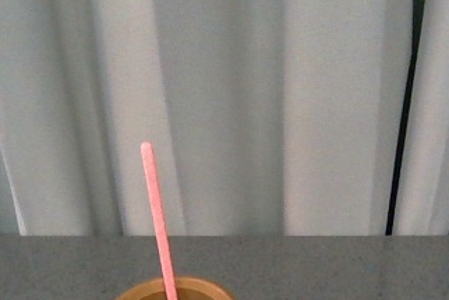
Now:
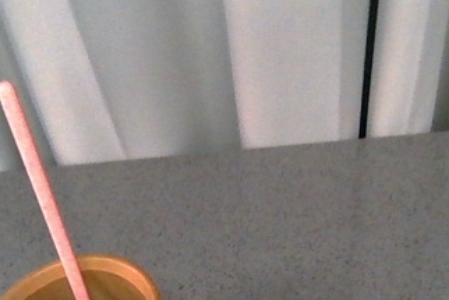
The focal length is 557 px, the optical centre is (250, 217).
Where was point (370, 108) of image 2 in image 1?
[396, 211]
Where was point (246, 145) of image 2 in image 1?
[288, 233]
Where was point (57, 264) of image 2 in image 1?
[159, 279]
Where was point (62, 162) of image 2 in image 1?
[131, 233]
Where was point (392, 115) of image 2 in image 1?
[415, 218]
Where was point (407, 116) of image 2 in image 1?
[428, 220]
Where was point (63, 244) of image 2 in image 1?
[167, 263]
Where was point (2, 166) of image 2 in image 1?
[80, 232]
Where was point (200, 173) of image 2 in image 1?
[249, 251]
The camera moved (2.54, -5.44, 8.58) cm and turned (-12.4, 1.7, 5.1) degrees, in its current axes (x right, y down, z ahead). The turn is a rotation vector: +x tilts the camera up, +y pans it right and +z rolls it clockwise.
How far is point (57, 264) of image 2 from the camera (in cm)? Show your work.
Match in image 1: (159, 279)
Lens distortion: small
Without the rotation = (159, 279) rotated by (12.4, -1.7, -5.1) degrees = (143, 167)
Disparity in y = 167 - 264 = -97 px
Pixels from centre = 167 - 217 = -50 px
Depth = (focal length · move down - pixels from centre · move ahead) / disparity = (557 · (-5.44) - (-50) · 8.58) / (-97) = (-3030.08 - (-429)) / (-97) = -2601.08 / (-97) = 26.8 cm
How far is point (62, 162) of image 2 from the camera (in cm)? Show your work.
Match in image 1: (131, 233)
Lens distortion: small
Without the rotation = (131, 233) rotated by (12.4, -1.7, -5.1) degrees = (108, 123)
Disparity in x = 108 - 62 = 46 px
Pixels from centre = 108 - 250 = -142 px
Depth = (focal length · move right - pixels from centre · move ahead) / disparity = (557 · 2.54 - (-142) · 8.58) / 46 = (1414.78 - (-1218.36)) / 46 = 2633.14 / 46 = 57.2 cm
